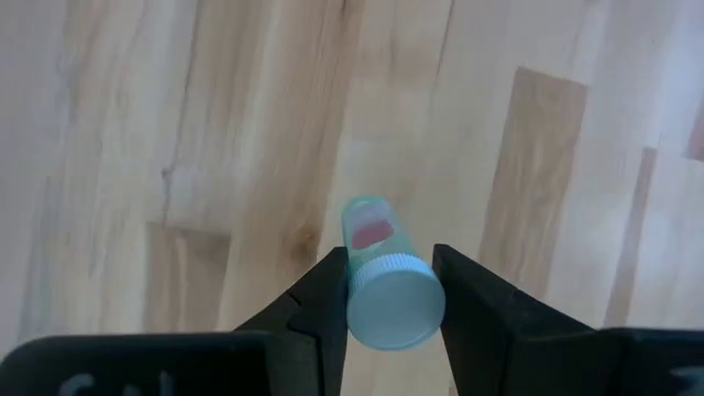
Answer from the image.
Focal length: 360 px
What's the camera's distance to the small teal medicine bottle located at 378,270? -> 8.8 cm
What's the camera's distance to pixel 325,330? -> 6.9 cm
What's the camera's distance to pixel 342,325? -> 9.0 cm
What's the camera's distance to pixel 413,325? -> 9.0 cm
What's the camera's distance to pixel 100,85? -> 16.3 cm
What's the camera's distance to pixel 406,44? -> 18.2 cm
